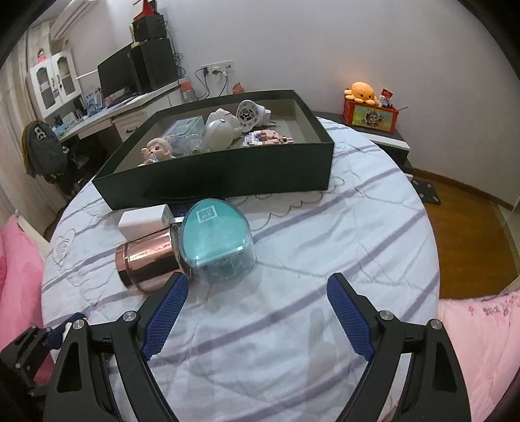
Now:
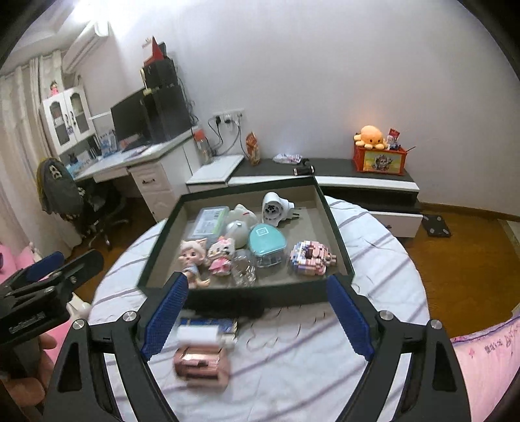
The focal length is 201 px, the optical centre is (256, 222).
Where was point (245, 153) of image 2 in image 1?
hidden
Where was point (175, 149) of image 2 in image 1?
[160, 98]
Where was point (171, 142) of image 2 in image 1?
[157, 91]
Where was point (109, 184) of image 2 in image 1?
[94, 141]
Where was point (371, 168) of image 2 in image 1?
[361, 123]
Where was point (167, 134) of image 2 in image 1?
[153, 85]
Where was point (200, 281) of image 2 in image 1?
hidden
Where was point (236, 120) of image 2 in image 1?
[224, 71]
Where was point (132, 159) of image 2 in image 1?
[116, 110]
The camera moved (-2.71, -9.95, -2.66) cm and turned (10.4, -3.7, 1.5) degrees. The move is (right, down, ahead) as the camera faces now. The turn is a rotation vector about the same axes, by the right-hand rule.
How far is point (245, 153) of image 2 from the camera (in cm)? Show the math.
Same point in image 1: hidden, so can't triangulate
Depth ~ 144.2 cm
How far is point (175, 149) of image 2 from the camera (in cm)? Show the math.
Same point in image 1: (160, 98)
Lens distortion: too large to triangulate
Depth ~ 114.1 cm
